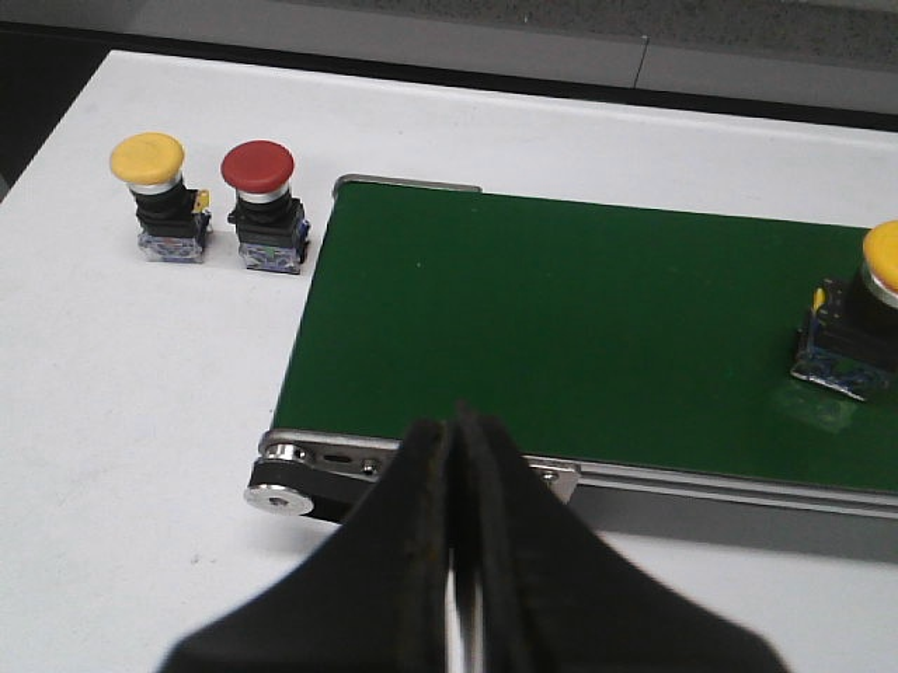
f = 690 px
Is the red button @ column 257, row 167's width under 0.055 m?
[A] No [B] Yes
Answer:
[B] Yes
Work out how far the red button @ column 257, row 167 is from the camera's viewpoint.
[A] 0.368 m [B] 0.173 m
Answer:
[A] 0.368 m
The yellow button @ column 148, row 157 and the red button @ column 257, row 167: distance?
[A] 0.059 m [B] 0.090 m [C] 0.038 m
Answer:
[A] 0.059 m
